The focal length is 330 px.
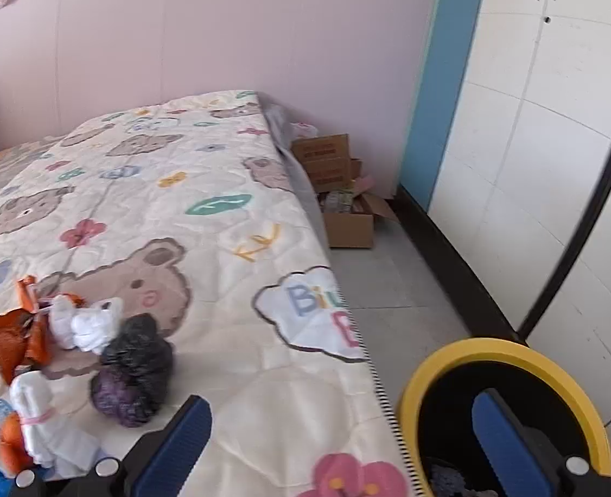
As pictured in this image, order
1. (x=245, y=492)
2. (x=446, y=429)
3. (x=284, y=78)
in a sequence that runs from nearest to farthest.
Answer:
(x=245, y=492), (x=446, y=429), (x=284, y=78)

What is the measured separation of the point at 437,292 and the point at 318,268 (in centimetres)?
104.8

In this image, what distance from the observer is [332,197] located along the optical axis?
1581 mm

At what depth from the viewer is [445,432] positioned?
0.40m

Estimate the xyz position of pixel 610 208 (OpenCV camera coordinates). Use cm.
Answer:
(68.4, -13.2, 52.4)

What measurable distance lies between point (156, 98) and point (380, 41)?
1069 millimetres

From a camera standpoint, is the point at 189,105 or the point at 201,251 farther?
the point at 189,105

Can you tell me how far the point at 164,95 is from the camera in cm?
137.8

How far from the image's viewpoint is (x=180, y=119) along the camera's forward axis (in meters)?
1.12

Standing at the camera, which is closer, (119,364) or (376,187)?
(119,364)

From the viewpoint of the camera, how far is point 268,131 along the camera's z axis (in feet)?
3.10

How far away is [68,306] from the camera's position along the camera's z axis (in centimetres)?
26.1

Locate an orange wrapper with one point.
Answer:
(16, 337)

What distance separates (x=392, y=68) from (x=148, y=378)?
1635 mm

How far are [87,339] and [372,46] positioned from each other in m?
1.59

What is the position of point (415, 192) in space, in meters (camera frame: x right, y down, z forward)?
(0.525, -0.283, 1.546)

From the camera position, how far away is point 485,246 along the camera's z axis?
1.02 m

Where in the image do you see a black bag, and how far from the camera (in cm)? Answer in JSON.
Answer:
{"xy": [136, 369], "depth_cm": 20.2}

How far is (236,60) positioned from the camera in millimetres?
1341
